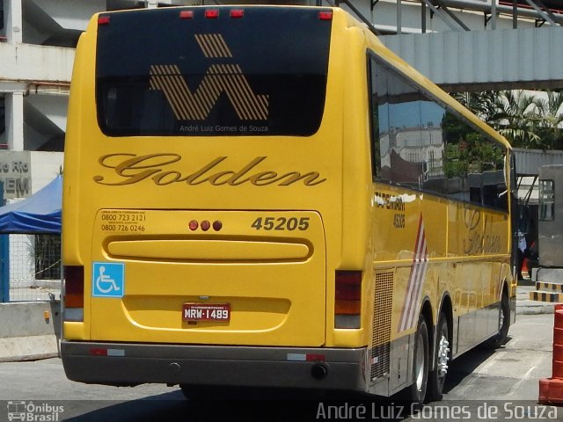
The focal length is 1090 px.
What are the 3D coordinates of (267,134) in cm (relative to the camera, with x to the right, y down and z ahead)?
(-11, -63, 899)

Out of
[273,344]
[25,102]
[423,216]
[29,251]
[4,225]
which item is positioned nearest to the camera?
[273,344]

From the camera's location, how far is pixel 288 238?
29.3 ft

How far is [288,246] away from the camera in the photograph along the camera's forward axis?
8945 millimetres

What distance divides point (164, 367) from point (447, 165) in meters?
5.06

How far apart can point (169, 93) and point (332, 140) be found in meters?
1.43

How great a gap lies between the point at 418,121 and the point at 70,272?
4.00 meters

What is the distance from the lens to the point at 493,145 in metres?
16.8

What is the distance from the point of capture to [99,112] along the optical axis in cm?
929

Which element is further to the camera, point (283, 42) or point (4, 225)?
point (4, 225)

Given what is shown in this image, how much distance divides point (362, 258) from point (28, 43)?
3484 cm

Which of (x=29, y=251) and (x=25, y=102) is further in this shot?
(x=25, y=102)

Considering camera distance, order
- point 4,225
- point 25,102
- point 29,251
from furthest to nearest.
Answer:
point 25,102 > point 29,251 > point 4,225

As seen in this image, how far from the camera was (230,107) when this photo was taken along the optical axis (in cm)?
906

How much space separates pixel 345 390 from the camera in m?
8.88

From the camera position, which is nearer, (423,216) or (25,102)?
(423,216)

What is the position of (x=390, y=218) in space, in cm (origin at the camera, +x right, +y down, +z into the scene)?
(97, 7, 976)

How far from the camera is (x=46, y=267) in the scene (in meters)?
21.4

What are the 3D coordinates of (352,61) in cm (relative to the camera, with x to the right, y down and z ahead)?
(58, -122, 896)

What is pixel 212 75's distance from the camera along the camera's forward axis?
29.9 feet

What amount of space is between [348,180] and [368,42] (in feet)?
4.18

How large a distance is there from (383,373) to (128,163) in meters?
2.86

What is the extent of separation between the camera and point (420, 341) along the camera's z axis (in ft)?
36.8
